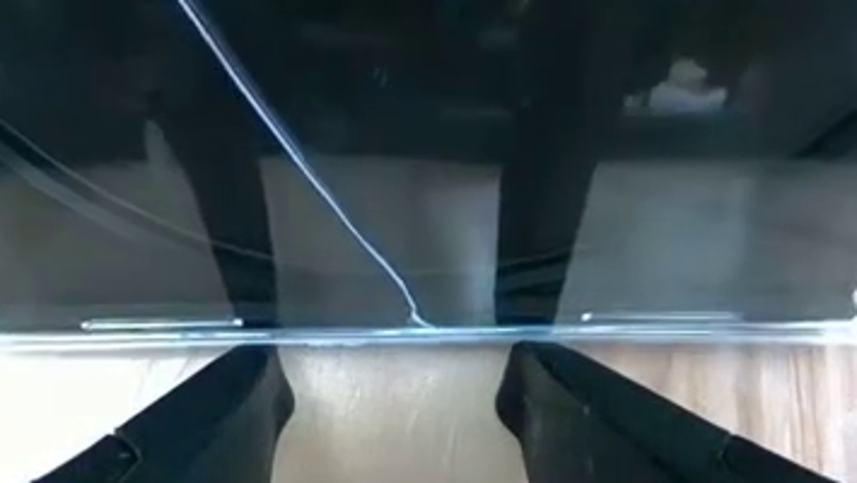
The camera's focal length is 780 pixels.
For a straight-on approach to the case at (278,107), what lateral and vertical repositioning does the gripper need first?
left 1.5 cm, up 4.1 cm
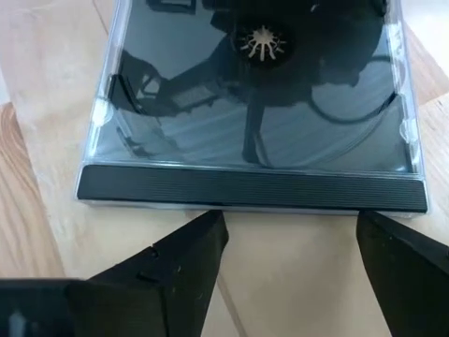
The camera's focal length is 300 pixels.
For a straight-on approach to the case, what lateral and vertical repositioning does the gripper need first?
left 1.4 cm, up 3.7 cm
